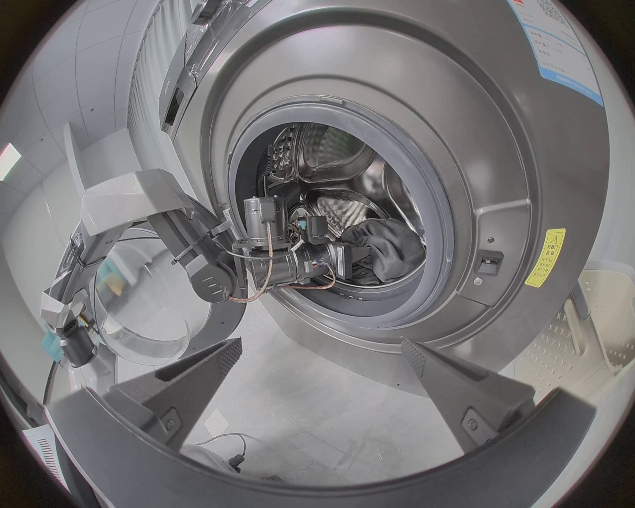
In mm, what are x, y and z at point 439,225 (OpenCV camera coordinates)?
(94, -22, 114)

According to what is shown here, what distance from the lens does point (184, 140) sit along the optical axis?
230mm

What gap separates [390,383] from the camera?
36.8 cm

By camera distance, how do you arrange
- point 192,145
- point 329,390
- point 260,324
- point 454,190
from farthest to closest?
point 260,324
point 329,390
point 192,145
point 454,190

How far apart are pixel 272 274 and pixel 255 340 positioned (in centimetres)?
61.3

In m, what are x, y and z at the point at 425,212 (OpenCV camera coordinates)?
(0.083, -0.031, 0.117)

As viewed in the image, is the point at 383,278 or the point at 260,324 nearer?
the point at 383,278

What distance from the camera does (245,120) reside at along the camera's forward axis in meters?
0.155

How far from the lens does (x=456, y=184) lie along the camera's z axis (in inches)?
3.67

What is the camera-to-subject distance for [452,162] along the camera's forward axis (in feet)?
0.287

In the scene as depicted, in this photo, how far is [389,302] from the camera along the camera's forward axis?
0.254m

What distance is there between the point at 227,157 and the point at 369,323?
33.0 cm

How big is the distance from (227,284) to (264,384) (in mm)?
506

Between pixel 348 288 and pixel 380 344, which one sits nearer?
pixel 380 344

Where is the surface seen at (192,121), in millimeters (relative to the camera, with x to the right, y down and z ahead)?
(-193, -203, 186)

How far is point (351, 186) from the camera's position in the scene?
43.2 centimetres

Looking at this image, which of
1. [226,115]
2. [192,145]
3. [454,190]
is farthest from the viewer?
[192,145]

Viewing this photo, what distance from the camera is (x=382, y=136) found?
10.0 centimetres

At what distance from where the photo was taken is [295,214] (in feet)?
1.828

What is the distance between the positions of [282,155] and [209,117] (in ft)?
0.990

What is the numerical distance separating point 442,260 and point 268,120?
0.671 ft

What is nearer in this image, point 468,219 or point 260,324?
point 468,219

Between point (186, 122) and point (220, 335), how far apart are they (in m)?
0.468
